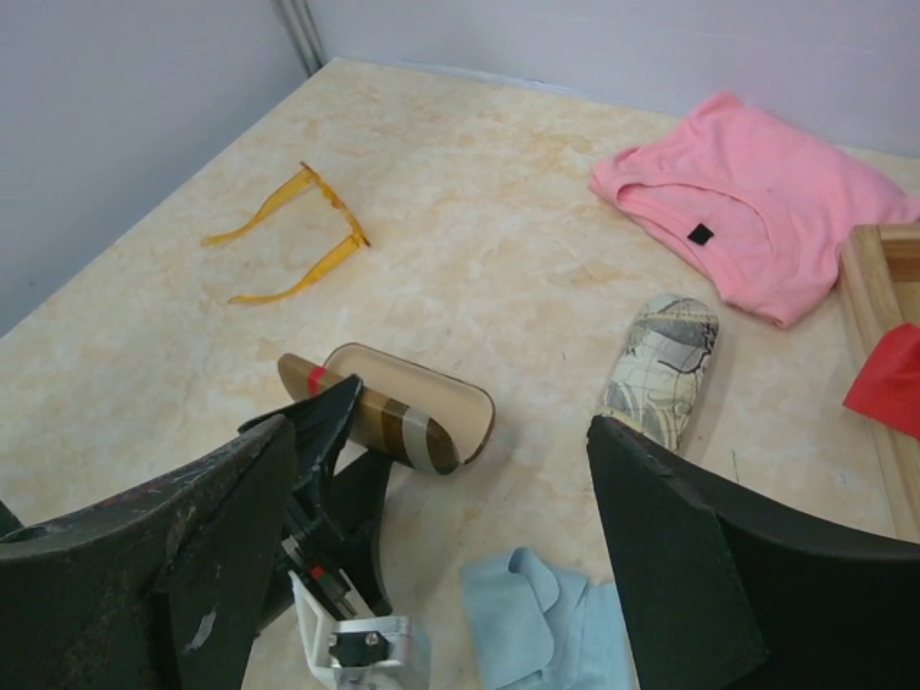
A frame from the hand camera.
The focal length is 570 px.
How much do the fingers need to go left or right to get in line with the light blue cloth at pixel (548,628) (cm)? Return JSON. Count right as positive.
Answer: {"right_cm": 5.7}
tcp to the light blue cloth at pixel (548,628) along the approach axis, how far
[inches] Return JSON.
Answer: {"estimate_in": 0.3}
